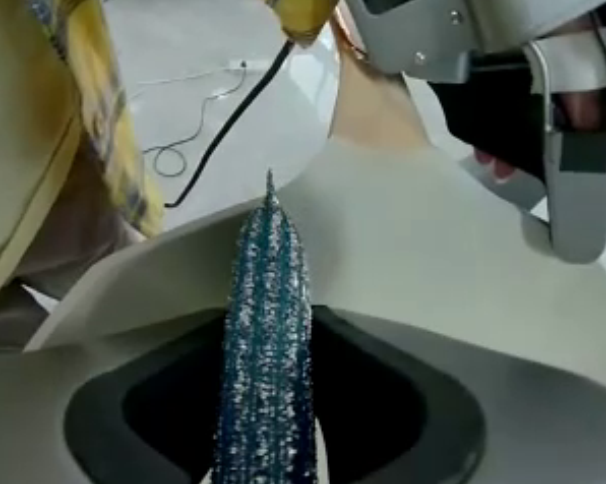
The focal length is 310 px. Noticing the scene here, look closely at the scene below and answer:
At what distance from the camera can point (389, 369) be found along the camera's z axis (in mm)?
74

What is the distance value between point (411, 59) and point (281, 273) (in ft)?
0.338

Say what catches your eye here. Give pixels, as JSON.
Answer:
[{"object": "flat blue-and-silver glittery mesh scrubber", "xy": [261, 245]}]

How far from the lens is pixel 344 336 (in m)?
0.088

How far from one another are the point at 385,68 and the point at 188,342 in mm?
132

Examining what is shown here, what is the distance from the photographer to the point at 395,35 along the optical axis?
108 mm

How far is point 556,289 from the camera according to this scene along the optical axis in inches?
5.50

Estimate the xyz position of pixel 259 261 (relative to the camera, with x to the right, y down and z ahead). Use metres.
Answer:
(-0.013, 0.006, 0.094)

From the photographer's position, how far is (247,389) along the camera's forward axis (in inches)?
3.04

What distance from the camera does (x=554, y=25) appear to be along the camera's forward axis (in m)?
0.072

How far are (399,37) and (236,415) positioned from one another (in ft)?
0.472

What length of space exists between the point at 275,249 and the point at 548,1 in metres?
0.125

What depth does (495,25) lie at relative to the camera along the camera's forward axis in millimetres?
84

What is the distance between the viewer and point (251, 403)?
7.6cm

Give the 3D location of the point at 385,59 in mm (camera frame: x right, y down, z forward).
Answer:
(39, -79, 119)

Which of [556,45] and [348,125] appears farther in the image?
[348,125]
